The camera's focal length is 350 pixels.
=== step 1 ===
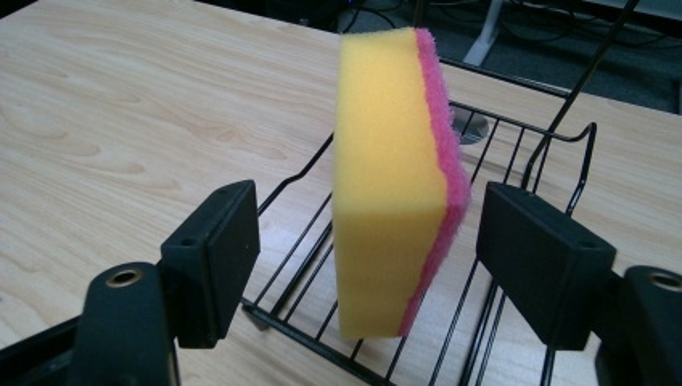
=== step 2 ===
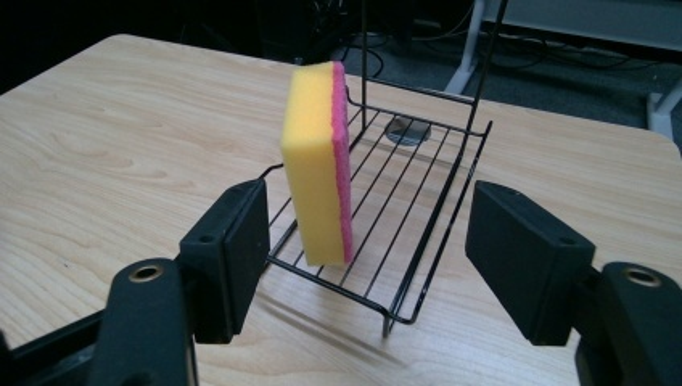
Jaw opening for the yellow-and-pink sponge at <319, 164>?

Approx. 1.2 in.

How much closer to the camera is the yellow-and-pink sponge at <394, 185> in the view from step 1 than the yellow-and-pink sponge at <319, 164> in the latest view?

3.4 in.

